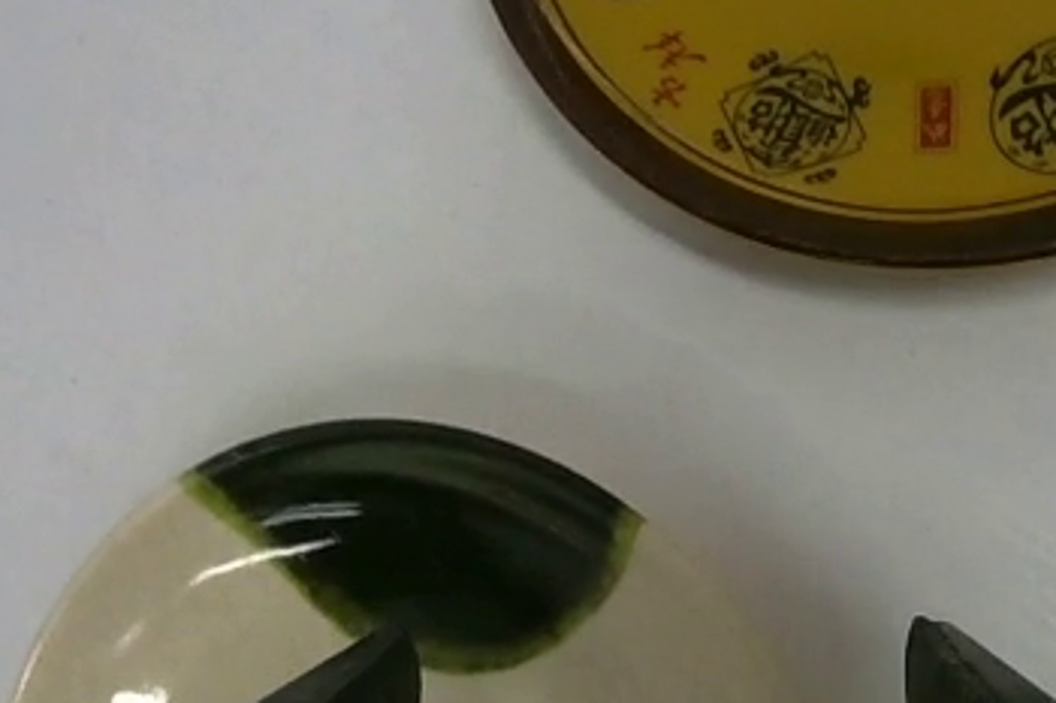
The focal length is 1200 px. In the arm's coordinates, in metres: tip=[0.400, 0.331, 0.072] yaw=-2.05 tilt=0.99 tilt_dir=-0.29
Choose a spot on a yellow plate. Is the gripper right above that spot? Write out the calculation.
Yellow plate: pixel (888, 13)
Where the gripper would land: (719, 643)
Error right in the picture ≈ 0.027 m
Error up in the picture ≈ 0.092 m
Picture right, in the arm's axes = (cos(yaw), sin(yaw)) = (cos(-2.05), sin(-2.05)) = (-0.461, -0.887)
Picture up, in the arm's axes = (-sin(yaw), cos(yaw)) = (0.887, -0.461)
Move = error right × picture right + error up × picture up = 0.027 × (-0.461, -0.887) + 0.092 × (0.887, -0.461) = (0.069, -0.066) m
New position = tip + move = (0.400, 0.331) + (0.069, -0.066) = (0.469, 0.265) m
Length of the move = √(0.069² + (-0.066)²) = 0.095 m
Lined up (within 0.02 m)? 0.095 ≥ 0.02, so no
